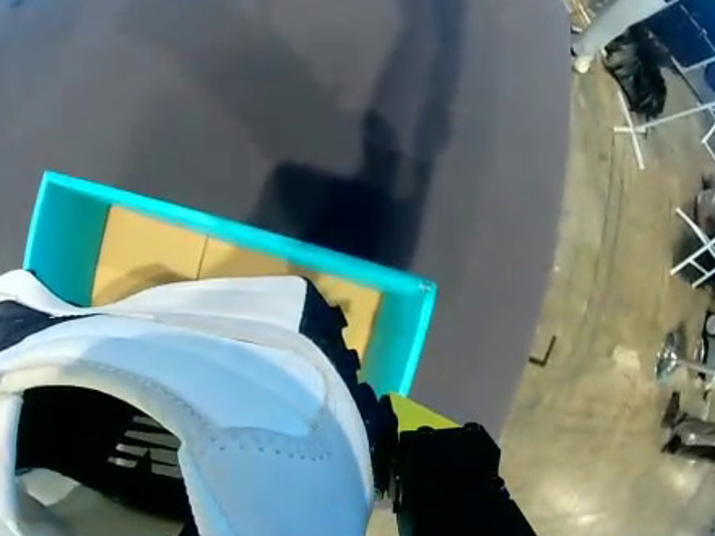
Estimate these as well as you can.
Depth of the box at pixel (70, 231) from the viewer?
Roughly 0.9 feet from the viewpoint.
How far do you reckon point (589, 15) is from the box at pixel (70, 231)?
8.3 feet or so.
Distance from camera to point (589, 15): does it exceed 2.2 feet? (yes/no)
yes
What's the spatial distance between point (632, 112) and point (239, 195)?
Just about 7.3 feet.
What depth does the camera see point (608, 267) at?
4.6 feet from the camera.
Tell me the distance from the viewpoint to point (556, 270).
It's about 4.4 feet away.
